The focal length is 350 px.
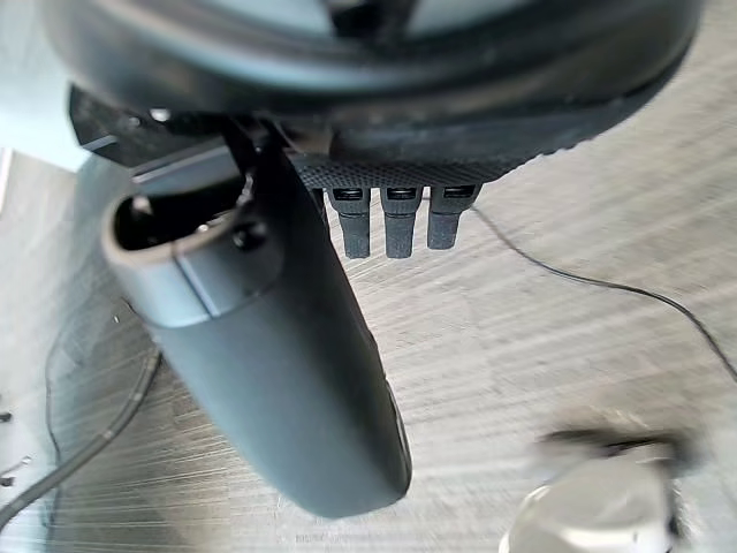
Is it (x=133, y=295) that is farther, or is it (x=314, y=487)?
(x=314, y=487)

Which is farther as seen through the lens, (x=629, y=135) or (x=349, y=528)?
(x=349, y=528)

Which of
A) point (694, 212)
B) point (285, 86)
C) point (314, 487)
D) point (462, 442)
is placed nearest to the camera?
point (285, 86)

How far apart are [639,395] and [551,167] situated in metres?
0.394

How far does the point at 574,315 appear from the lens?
56.5cm

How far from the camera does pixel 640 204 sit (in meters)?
0.543

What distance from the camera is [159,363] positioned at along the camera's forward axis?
117.3 cm

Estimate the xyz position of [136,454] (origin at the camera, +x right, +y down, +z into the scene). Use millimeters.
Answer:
(-769, 570, 1147)

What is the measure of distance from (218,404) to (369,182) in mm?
62

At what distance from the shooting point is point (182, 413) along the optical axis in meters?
1.063

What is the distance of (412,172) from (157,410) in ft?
4.402

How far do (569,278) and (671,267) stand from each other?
13.3 cm

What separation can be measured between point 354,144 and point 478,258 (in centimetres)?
63.9

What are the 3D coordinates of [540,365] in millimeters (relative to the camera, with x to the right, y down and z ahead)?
(279, 141, 578)

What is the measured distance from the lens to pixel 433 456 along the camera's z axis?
64.3 centimetres

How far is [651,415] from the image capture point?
19.33 inches

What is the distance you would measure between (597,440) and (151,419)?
1.242 meters

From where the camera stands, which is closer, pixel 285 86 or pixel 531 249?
pixel 285 86

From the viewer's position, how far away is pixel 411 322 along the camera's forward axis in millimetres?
718

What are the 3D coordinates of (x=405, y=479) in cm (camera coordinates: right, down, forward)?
(0.8, 4.9, 8.5)

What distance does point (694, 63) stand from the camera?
0.539 meters

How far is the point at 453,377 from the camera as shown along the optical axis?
652mm

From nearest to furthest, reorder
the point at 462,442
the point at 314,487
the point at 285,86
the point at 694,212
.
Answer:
the point at 285,86 → the point at 314,487 → the point at 694,212 → the point at 462,442
